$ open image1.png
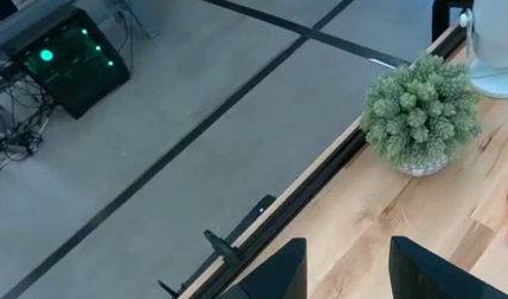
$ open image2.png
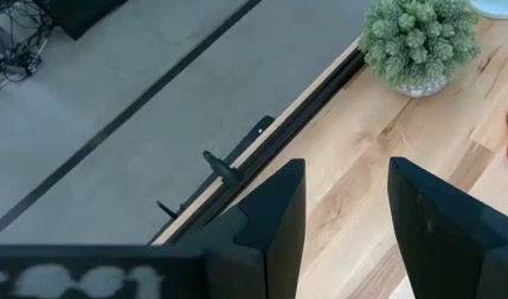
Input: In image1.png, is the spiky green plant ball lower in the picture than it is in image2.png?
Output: Yes
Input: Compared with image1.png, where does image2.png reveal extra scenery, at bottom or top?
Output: Bottom
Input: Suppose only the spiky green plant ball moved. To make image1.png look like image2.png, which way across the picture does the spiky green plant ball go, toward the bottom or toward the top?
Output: Toward the top
